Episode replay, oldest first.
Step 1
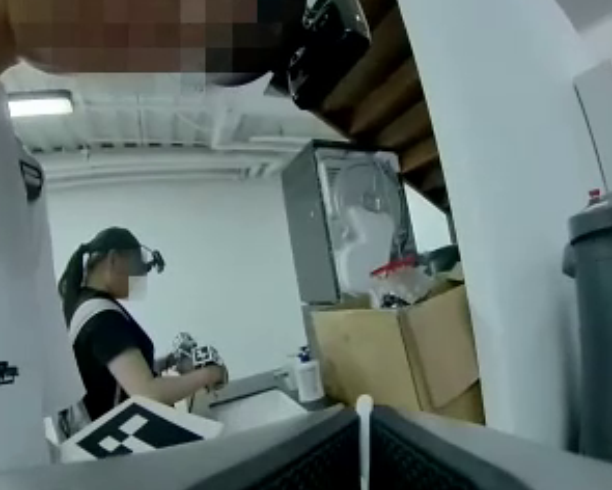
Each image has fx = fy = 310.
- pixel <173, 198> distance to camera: 320 cm
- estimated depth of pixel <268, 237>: 342 cm
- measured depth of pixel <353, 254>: 153 cm
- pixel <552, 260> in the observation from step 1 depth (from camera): 80 cm
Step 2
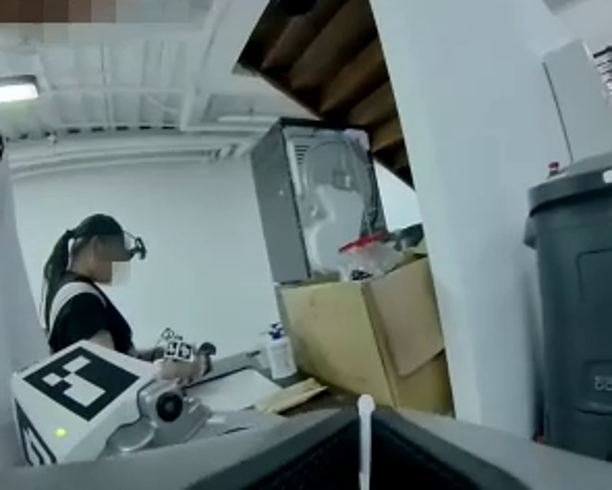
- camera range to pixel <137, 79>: 225 cm
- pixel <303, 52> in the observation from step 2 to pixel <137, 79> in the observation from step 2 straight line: 132 cm
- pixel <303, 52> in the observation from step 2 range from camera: 195 cm
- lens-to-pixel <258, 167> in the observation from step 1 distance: 323 cm
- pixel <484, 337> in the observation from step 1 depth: 70 cm
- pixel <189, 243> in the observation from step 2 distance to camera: 317 cm
